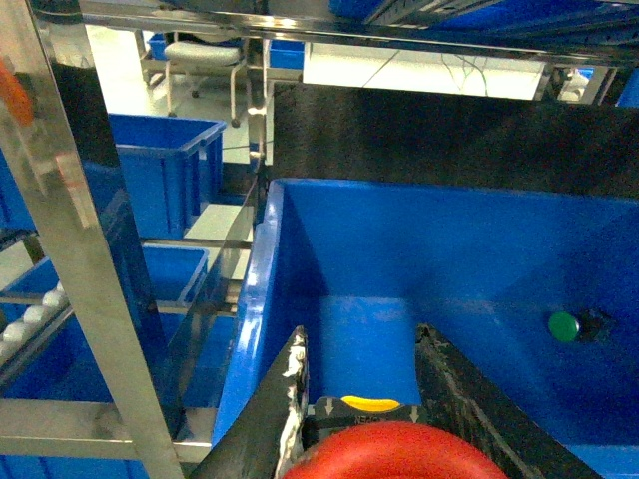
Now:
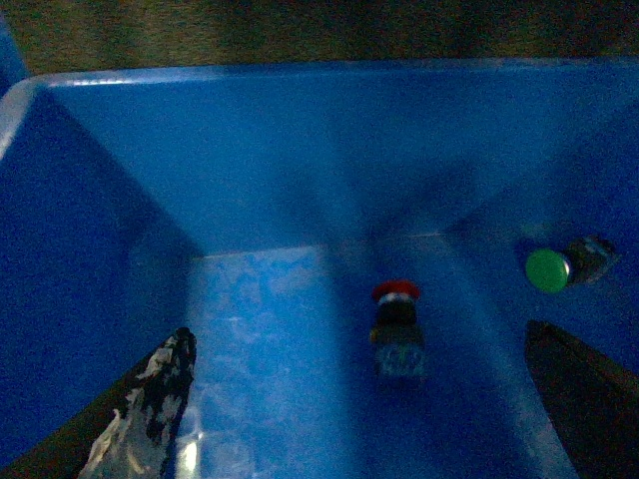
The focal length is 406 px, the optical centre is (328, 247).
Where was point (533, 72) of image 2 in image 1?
[544, 200]
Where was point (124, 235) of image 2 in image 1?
[290, 273]
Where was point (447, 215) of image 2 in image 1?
[492, 287]
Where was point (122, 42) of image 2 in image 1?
[323, 168]
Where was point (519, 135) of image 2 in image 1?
[539, 236]
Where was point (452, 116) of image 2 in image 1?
[496, 220]
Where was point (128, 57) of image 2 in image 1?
[323, 175]
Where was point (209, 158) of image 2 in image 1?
[352, 231]
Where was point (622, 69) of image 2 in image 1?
[600, 202]
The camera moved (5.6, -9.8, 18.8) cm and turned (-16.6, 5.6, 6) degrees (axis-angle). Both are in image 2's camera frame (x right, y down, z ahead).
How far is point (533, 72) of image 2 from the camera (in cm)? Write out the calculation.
Same point in image 1: (544, 200)
Lens distortion: small
Without the rotation = (544, 200) rotated by (16.6, -5.6, -6) degrees = (499, 56)
Shift in x = 499 - 533 = -34 px
Pixels from centre = 499 - 328 = 171 px
Depth = (focal length · move right - pixels from centre · move ahead) / shift = (406 · 5.6 - 171 · 18.8) / (-34) = (2273.6 - 3214.8) / (-34) = -941.2 / (-34) = 27.7 cm
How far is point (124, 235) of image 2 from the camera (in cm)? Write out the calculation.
Same point in image 1: (290, 273)
Lens distortion: small
Without the rotation = (290, 273) rotated by (16.6, -5.6, -6) degrees = (245, 160)
Shift in x = 245 - 124 = 121 px
Pixels from centre = 245 - 328 = -83 px
Depth = (focal length · move right - pixels from centre · move ahead) / shift = (406 · 5.6 - (-83) · 18.8) / 121 = (2273.6 - (-1560.4)) / 121 = 3834 / 121 = 31.7 cm
